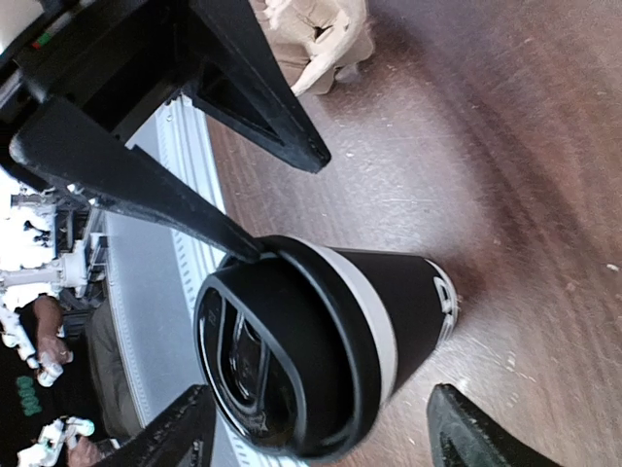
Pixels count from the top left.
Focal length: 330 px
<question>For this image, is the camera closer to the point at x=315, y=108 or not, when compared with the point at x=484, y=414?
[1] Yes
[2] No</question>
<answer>[2]</answer>
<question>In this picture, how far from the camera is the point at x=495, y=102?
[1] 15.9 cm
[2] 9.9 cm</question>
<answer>[1]</answer>
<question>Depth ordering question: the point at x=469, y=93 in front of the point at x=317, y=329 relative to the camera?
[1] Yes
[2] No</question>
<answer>[2]</answer>
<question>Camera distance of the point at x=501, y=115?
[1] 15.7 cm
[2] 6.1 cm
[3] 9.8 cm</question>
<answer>[1]</answer>
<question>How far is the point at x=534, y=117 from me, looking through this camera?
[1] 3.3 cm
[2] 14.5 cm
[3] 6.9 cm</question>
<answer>[2]</answer>
